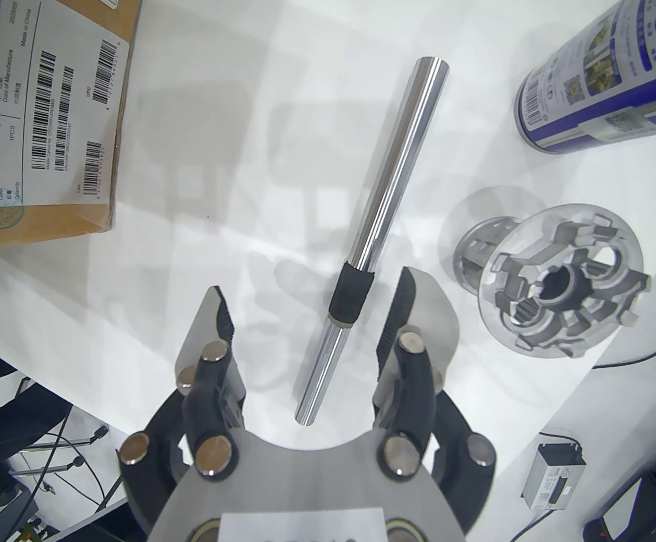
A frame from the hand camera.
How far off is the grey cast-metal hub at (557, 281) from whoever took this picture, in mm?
About 93 mm from the camera.

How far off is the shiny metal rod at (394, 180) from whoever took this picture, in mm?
About 129 mm from the camera.

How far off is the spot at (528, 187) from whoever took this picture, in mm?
About 131 mm from the camera.

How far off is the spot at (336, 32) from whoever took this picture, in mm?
About 126 mm from the camera.

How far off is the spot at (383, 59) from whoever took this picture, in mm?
About 126 mm from the camera.

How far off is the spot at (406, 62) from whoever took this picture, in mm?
About 125 mm from the camera.

